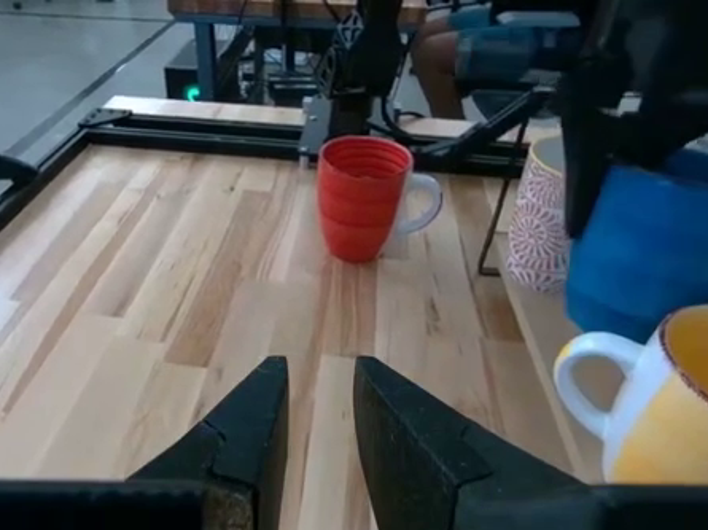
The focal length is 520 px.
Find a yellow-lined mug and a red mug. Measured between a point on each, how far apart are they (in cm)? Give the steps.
Yellow-lined mug: pixel (692, 428), depth ≈ 21.9 cm
Red mug: pixel (377, 190), depth ≈ 45.4 cm
Offset in the image plane ≈ 17.4 cm
Depth offset = 45.4 - 21.9 = 23.5 cm
Straight-line distance = √(offset in the image plane² + depth offset²) = √(17.4² + 23.5²) = 29.2 cm
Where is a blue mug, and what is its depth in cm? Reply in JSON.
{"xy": [684, 217], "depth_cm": 25.5}
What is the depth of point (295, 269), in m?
0.518
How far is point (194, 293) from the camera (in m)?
0.487
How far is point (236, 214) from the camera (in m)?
0.596
